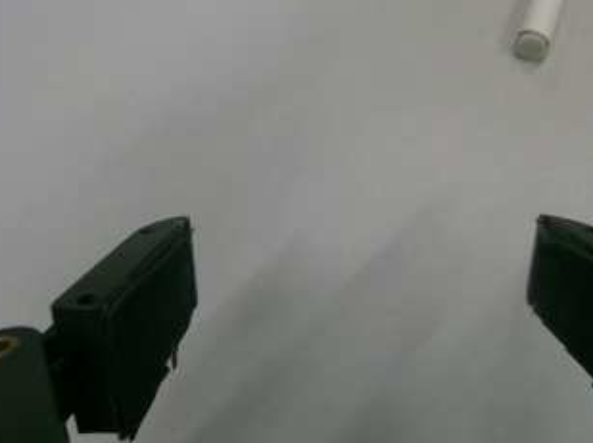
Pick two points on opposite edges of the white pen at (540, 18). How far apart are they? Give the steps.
Actual size ≈ 1.2 cm
Endpoints: (527, 14), (556, 24)
Size in pixels = √((556 − 527)² + (24 − 14)²) = 31 px
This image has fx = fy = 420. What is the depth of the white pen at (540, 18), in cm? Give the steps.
Distance from the camera = focal length × actual size ÷ size in pixels = 420 × 1.2 ÷ 31 = 16.3 cm
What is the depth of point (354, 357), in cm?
12.1
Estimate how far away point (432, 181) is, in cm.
14.3
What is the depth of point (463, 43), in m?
0.167
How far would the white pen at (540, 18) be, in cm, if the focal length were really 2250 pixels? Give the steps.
Distance from the camera = focal length × actual size ÷ size in pixels = 2250 × 1.2 ÷ 31 = 87.1 cm
